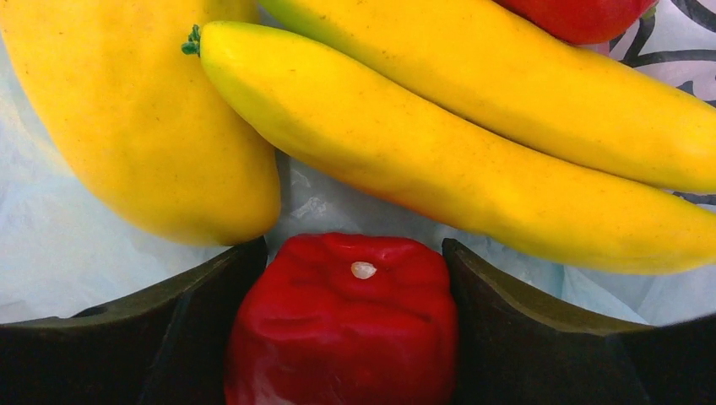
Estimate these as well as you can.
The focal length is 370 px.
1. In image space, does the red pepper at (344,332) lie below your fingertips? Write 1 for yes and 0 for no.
1
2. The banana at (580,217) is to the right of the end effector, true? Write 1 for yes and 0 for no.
1
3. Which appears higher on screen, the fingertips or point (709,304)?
the fingertips
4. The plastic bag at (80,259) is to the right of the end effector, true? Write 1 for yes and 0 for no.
0
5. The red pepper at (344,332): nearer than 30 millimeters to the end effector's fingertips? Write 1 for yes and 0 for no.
0
